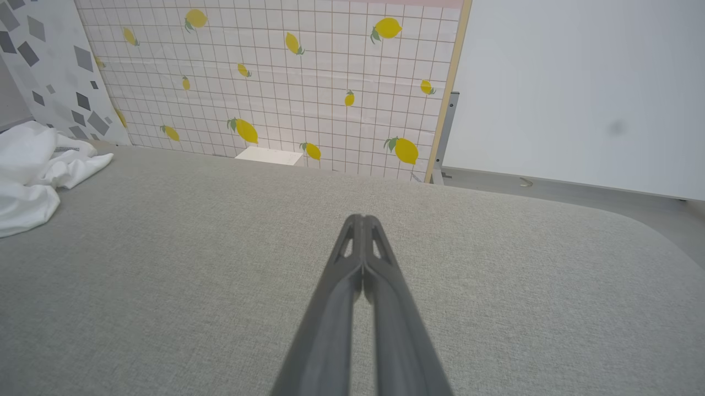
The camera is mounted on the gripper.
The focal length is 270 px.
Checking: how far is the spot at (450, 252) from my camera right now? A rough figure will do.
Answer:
About 31 cm.
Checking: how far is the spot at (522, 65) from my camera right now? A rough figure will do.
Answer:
About 87 cm.
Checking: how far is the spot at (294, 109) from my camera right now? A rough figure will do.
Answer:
About 92 cm.
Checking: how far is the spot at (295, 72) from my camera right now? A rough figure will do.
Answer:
About 85 cm.
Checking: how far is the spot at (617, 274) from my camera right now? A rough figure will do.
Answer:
About 30 cm.
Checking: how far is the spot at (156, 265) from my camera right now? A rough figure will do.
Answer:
About 27 cm.
